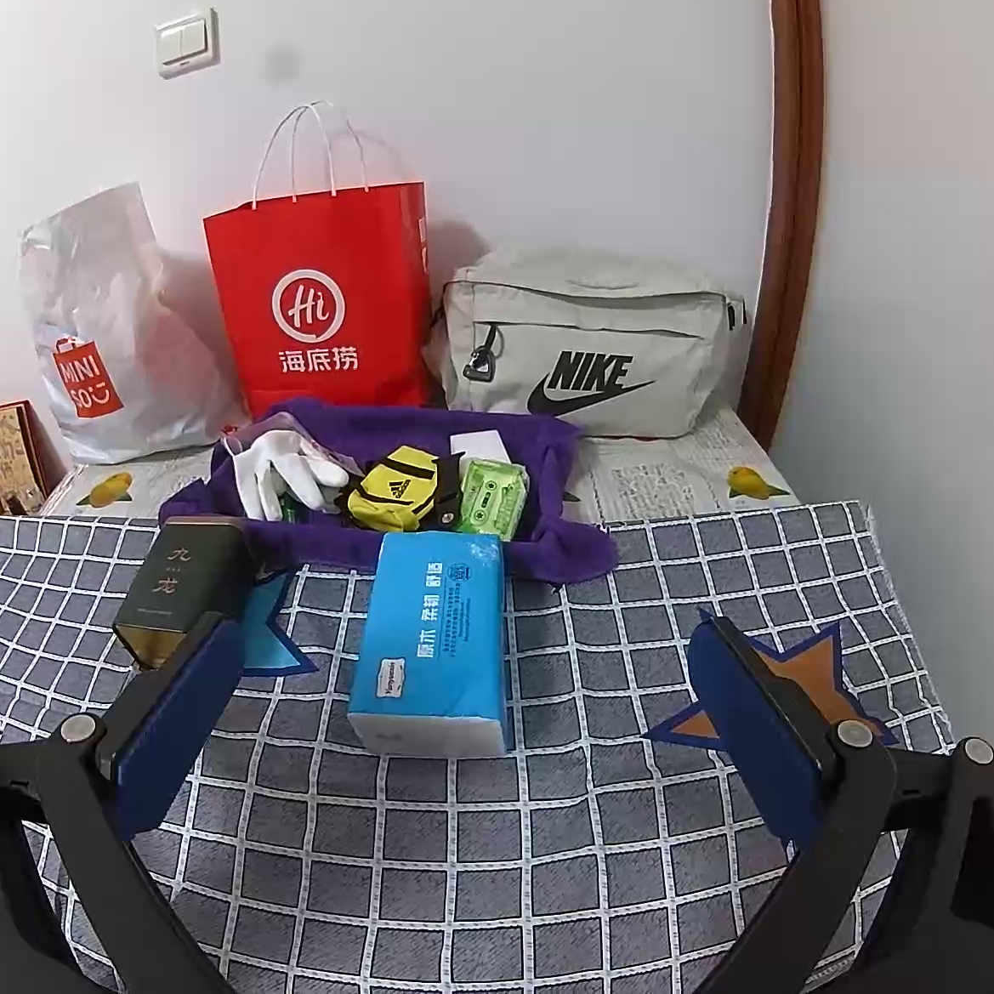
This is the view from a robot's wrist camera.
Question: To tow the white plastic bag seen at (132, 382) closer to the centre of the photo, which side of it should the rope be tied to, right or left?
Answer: Right.

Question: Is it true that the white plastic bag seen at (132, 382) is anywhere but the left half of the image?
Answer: No.

